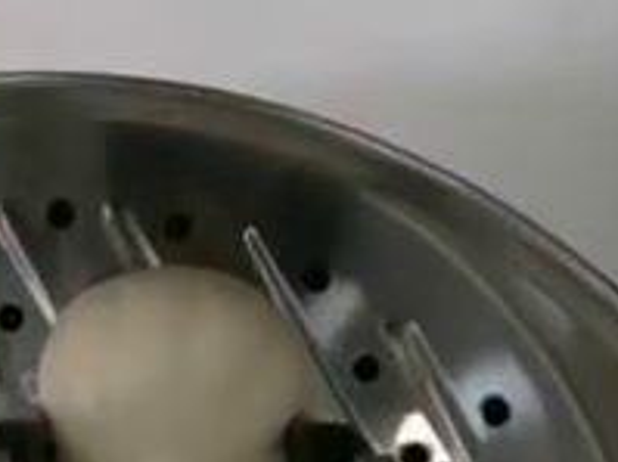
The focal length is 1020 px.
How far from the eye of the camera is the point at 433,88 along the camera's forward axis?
15.59 inches

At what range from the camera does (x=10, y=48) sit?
0.367 m

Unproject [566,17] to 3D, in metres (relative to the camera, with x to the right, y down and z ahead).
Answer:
(0.094, -0.081, 0.404)

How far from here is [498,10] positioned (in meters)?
0.399

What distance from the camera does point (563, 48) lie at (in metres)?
0.405

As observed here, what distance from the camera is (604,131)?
0.410 metres

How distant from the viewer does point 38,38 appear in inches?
14.52

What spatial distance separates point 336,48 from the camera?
388 mm

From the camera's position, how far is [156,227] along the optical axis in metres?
0.254

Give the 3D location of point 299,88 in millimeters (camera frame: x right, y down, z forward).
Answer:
(-5, -54, 386)

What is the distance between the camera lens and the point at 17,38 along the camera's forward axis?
36.7 cm
